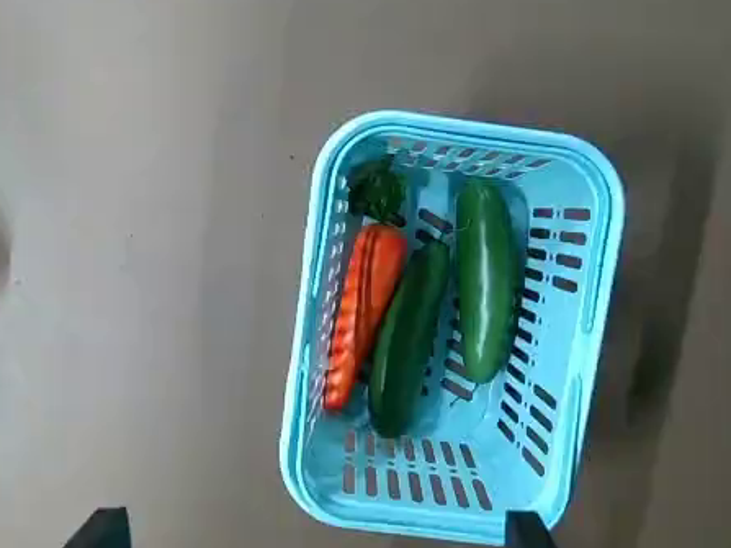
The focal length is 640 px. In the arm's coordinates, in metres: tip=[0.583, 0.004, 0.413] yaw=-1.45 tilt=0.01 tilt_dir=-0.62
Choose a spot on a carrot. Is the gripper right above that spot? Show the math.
Carrot: pixel (378, 251)
Going straight down, the gripper lands at: (345, 310)
Offset right in the image ≈ 0.027 m
Offset up in the image ≈ 0.050 m
Image right, in the arm's axes = (cos(yaw), sin(yaw)) = (cos(-1.45), sin(-1.45)) = (0.121, -0.993)
Image up, in the arm's axes = (-sin(yaw), cos(yaw)) = (0.993, 0.121)
Move = offset right × image right + offset up × image up = 0.027 × (0.121, -0.993) + 0.050 × (0.993, 0.121) = (0.053, -0.021) m
New position = tip + move = (0.583, 0.004) + (0.053, -0.021) = (0.636, -0.017) m
Distance to move = √(0.053² + (-0.021)²) = 0.057 m
Lined up (within 0.02 m)? 0.057 ≥ 0.02, so no
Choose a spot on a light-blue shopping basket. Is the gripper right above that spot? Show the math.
Light-blue shopping basket: pixel (488, 450)
Going straight down, the gripper lands at: (345, 310)
Offset right in the image ≈ 0.120 m
Offset up in the image ≈ -0.118 m
Image right, in the arm's axes = (cos(yaw), sin(yaw)) = (cos(-1.45), sin(-1.45)) = (0.121, -0.993)
Image up, in the arm's axes = (-sin(yaw), cos(yaw)) = (0.993, 0.121)
Move = offset right × image right + offset up × image up = 0.120 × (0.121, -0.993) + (-0.118) × (0.993, 0.121) = (-0.103, -0.133) m
New position = tip + move = (0.583, 0.004) + (-0.103, -0.133) = (0.480, -0.129) m
Distance to move = √((-0.103)² + (-0.133)²) = 0.168 m
Lined up (within 0.02 m)? 0.168 ≥ 0.02, so no
